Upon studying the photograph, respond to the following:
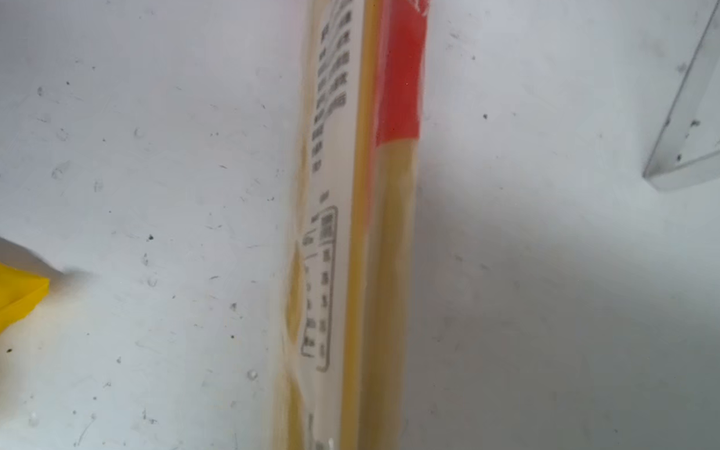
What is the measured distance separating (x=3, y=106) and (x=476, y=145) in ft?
0.631

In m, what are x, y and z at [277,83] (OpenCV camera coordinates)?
(-0.036, -0.056, 0.169)

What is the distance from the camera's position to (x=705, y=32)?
0.780 feet

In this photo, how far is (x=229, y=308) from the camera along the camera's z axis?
0.472 ft

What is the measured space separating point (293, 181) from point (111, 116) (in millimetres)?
74

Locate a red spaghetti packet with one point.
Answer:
(355, 151)

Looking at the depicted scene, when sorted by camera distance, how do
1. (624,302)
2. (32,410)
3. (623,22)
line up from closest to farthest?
1. (32,410)
2. (624,302)
3. (623,22)

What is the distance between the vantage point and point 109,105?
0.491ft

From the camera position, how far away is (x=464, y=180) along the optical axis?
181 millimetres

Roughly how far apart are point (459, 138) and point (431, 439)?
0.122 meters

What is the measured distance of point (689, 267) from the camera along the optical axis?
201 millimetres

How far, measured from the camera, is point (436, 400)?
15.6cm

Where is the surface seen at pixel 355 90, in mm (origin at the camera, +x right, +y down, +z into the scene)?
(-1, -25, 81)

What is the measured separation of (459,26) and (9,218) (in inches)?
8.08

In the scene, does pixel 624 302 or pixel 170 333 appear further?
pixel 624 302

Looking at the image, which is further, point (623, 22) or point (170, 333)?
point (623, 22)

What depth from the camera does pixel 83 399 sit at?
126mm

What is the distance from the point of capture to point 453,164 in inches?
7.13
